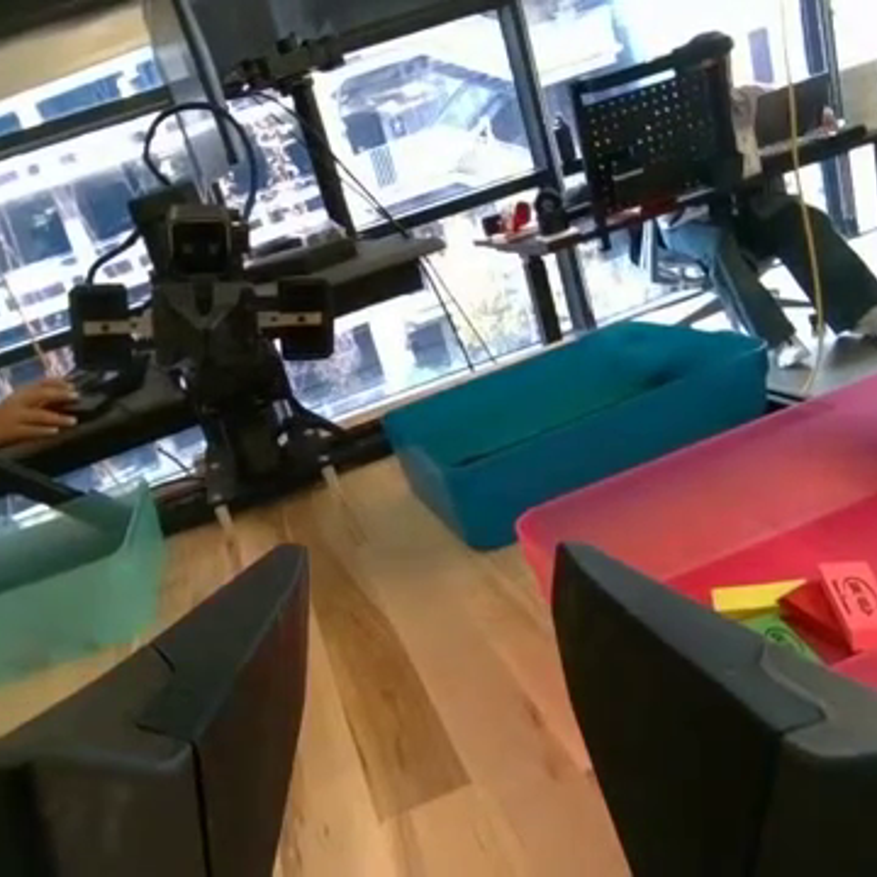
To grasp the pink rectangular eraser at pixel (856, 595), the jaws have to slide right.
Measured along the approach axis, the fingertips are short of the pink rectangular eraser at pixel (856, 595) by 8.5 in.
